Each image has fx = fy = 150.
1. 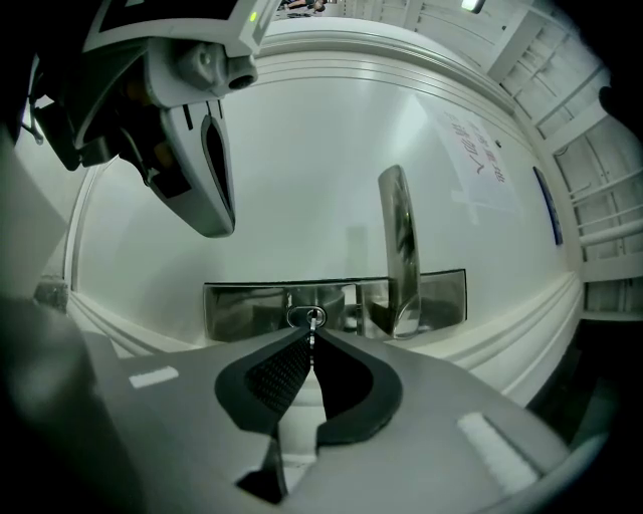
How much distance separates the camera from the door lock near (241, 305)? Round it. 15 cm
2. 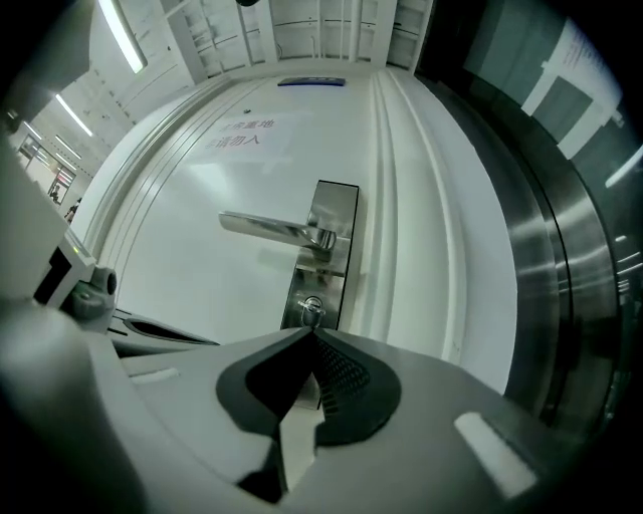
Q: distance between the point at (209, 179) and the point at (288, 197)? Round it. 20 cm
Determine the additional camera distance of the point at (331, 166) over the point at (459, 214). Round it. 10 cm
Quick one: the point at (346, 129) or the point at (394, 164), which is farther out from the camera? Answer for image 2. the point at (346, 129)
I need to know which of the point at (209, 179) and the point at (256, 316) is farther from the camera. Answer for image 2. the point at (209, 179)
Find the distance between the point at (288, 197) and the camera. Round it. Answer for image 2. 24 cm
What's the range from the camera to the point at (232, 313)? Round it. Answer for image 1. 14 cm
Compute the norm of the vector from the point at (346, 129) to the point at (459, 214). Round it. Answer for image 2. 31 cm
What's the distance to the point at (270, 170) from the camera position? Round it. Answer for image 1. 18 cm
